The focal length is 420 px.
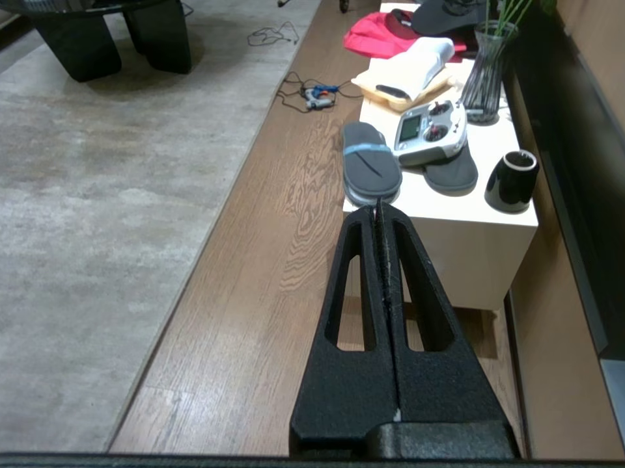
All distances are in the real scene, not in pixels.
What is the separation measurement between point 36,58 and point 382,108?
6.908ft

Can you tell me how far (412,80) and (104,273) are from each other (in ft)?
3.339

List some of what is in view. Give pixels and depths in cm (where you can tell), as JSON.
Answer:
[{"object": "glass vase", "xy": [484, 71]}, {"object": "floor", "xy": [263, 260], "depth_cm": 126.2}]

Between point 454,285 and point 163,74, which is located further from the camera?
point 163,74

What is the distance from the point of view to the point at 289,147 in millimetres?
1640

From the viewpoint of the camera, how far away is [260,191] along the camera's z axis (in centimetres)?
147.0

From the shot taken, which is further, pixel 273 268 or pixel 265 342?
pixel 273 268

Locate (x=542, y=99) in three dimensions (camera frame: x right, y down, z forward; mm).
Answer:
(562, -330, 981)

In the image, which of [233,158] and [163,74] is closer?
[233,158]

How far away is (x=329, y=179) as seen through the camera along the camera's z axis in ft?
4.925

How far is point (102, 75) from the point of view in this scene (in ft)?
6.839

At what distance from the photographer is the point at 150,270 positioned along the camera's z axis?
125.5cm

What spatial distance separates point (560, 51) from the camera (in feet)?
2.938

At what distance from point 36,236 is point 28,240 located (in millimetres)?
25

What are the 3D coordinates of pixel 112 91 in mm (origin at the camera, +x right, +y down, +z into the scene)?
(-923, -658, 1981)

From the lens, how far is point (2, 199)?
1500 mm

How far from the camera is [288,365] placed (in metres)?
1.026

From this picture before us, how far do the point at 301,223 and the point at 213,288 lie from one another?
345 millimetres
